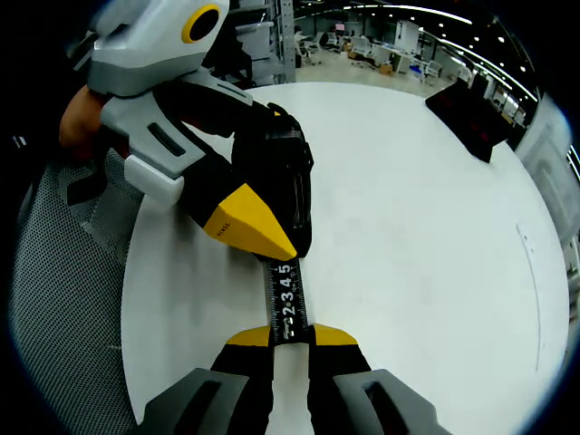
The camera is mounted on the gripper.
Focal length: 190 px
Is the surface at (308, 244) nearer to the camera than the surface at (384, 77), or the other way round?
the surface at (308, 244)
What depth does the camera see the surface at (180, 210) at?
approximately 19 cm
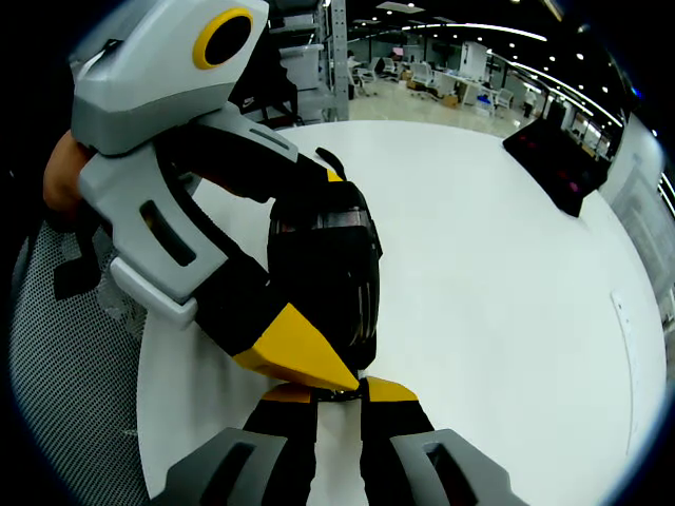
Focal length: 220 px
Is the surface at (363, 186) nearer to the camera than the surface at (295, 131), or the other way round?
the surface at (363, 186)
What depth does the camera see the surface at (380, 117) at?
approximately 215 cm
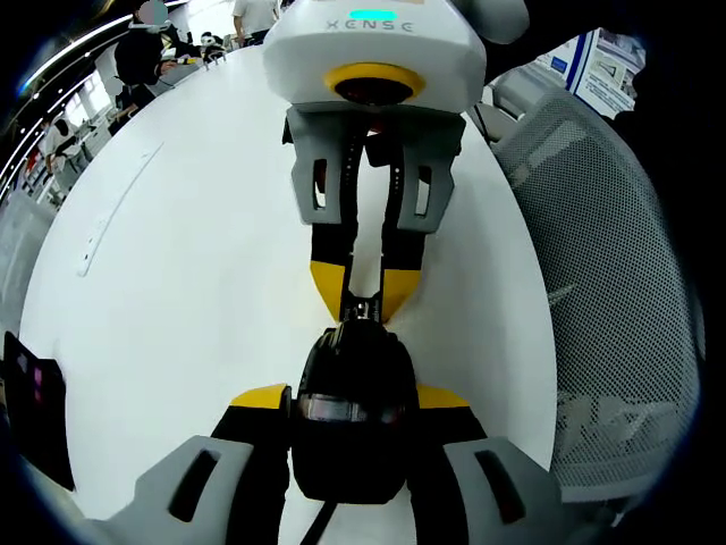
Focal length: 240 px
Is the surface at (270, 407) nearer to the camera than the surface at (435, 193), or the other way round?
the surface at (270, 407)
What depth does the camera see the surface at (322, 283) at?
approximately 15 cm
